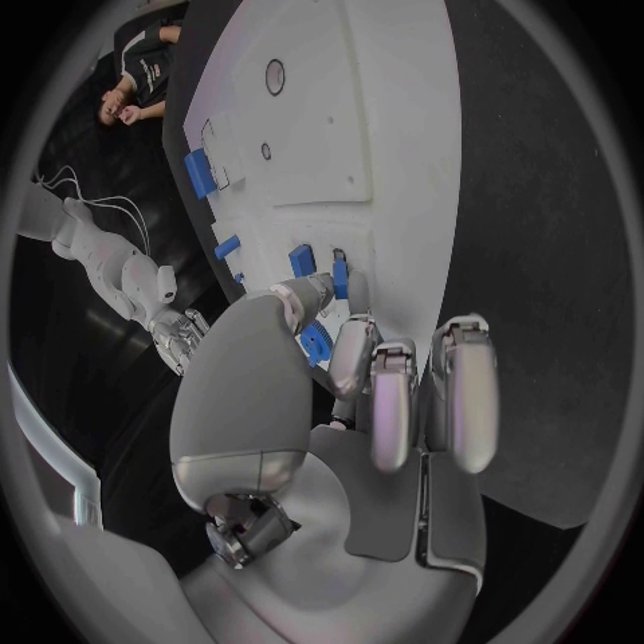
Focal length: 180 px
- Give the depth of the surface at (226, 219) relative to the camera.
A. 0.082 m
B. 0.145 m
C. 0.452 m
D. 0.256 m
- D. 0.256 m
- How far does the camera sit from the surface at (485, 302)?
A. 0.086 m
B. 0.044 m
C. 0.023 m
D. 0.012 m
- A. 0.086 m
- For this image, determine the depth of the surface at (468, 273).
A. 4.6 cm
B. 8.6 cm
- B. 8.6 cm
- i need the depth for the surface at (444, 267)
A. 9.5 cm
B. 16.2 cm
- A. 9.5 cm
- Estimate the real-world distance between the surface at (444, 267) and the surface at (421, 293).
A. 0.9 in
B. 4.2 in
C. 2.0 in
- A. 0.9 in
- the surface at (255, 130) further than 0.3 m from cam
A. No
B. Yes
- A. No
